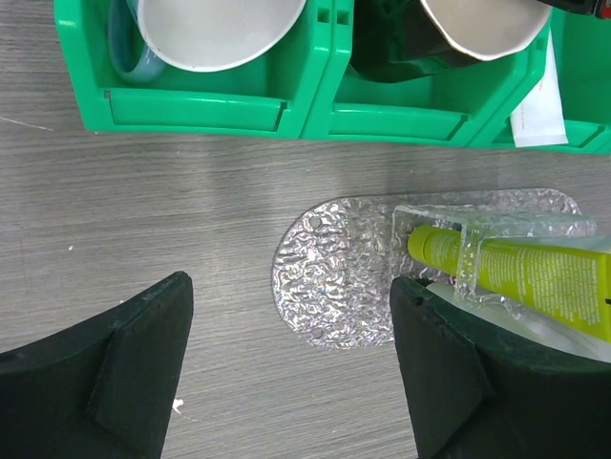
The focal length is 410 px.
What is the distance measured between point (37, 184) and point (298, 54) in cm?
16.9

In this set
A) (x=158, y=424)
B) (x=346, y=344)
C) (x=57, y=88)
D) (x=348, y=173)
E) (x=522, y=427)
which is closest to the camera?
(x=522, y=427)

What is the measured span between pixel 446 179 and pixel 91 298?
0.269 metres

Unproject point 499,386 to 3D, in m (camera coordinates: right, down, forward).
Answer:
(0.033, 0.026, 0.070)

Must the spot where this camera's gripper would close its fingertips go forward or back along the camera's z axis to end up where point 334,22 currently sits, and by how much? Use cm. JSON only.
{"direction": "forward", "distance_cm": 5.0}

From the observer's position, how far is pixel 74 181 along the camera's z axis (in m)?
0.245

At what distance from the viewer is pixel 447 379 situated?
0.093 meters

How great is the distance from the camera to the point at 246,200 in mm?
279

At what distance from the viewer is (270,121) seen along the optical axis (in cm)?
24.0

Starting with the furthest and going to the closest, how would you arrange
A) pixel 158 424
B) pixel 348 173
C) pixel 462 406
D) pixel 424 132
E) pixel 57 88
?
pixel 348 173 → pixel 424 132 → pixel 57 88 → pixel 158 424 → pixel 462 406

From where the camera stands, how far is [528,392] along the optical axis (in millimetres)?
61

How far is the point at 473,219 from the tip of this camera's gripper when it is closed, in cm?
14.1

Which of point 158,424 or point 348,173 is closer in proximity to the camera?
point 158,424

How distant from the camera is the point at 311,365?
0.315 meters

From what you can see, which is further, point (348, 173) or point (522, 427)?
point (348, 173)

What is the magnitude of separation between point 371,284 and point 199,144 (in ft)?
0.535

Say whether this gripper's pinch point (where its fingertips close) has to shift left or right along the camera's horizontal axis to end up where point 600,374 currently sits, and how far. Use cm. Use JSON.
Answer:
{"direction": "right", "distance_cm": 3.9}

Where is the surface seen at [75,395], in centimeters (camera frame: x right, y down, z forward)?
(-4.0, 2.9, 7.0)

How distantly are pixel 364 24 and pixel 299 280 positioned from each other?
17.0 centimetres

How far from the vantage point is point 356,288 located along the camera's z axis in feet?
1.033

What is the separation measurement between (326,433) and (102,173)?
256mm

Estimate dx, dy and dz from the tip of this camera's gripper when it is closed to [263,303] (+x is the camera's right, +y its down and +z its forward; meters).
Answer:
(-0.024, 0.034, 0.146)

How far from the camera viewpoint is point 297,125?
24.3 cm

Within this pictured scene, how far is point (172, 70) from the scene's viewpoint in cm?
24.6

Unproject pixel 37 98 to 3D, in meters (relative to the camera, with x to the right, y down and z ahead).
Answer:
(-0.154, -0.075, 0.232)

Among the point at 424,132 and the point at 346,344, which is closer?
the point at 424,132

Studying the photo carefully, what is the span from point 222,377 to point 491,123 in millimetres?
253
